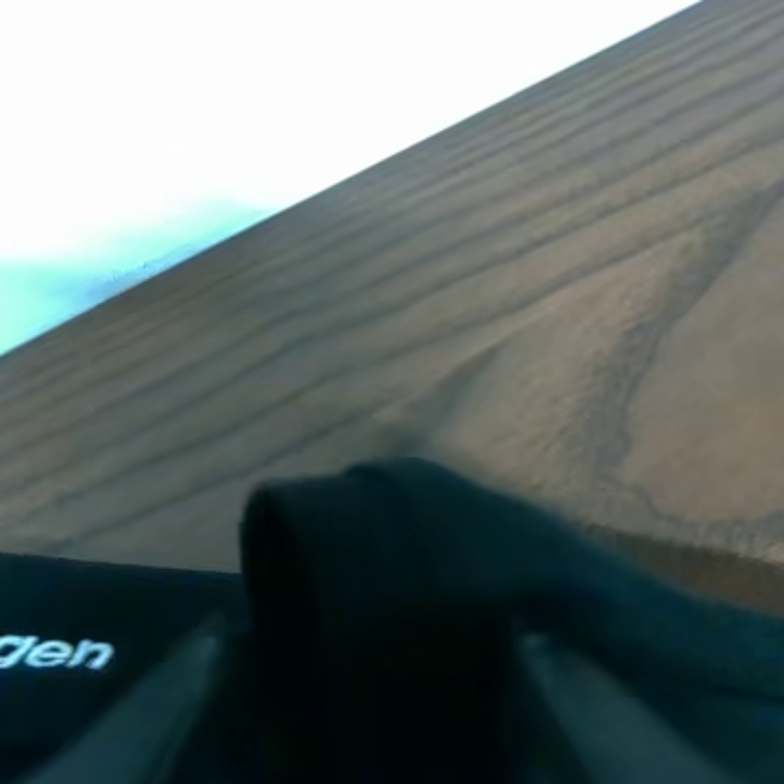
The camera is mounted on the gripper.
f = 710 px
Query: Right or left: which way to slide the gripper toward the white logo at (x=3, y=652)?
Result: Pretty sure it's left.
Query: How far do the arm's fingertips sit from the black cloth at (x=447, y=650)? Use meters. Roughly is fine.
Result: It measures 0.01 m.
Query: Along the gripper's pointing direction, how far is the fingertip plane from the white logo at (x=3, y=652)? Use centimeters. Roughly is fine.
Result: Something like 1 cm.
